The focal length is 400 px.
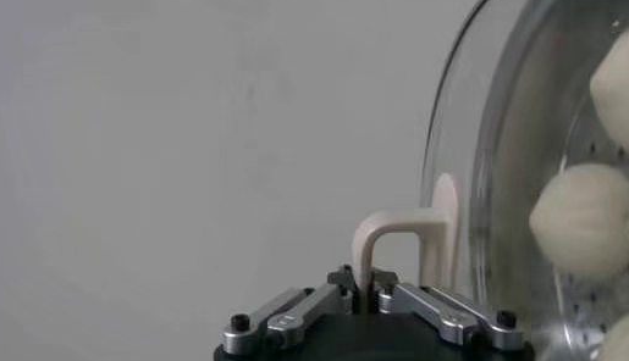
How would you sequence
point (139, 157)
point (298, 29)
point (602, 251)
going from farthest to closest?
point (139, 157), point (298, 29), point (602, 251)

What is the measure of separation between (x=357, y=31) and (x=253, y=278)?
1.150 ft

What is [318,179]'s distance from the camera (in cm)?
52.6

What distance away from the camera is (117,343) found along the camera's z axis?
573mm

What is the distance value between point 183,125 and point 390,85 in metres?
0.271

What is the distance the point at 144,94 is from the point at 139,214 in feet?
0.518

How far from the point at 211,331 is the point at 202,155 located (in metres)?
0.242

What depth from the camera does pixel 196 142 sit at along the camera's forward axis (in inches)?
20.99

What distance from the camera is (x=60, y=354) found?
57.9cm

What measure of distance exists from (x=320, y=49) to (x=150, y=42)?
21.7cm

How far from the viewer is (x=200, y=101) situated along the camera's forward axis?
1.728 ft

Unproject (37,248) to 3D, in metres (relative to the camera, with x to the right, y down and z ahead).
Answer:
(-0.375, 0.092, 0.564)

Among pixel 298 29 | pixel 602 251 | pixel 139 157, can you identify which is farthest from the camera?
pixel 139 157

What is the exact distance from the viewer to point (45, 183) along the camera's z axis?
55.4 cm

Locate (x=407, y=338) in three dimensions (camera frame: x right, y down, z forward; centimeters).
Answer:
(3.7, 6.2, 15.6)

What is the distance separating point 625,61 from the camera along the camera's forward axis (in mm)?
193

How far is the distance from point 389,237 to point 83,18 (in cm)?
48.3

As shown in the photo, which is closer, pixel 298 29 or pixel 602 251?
pixel 602 251

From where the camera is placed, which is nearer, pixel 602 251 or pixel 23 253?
pixel 602 251

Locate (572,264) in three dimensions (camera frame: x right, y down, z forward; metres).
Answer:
(0.169, 0.055, 0.250)

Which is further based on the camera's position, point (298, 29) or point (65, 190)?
point (65, 190)

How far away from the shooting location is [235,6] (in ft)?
1.667

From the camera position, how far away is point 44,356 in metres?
0.580
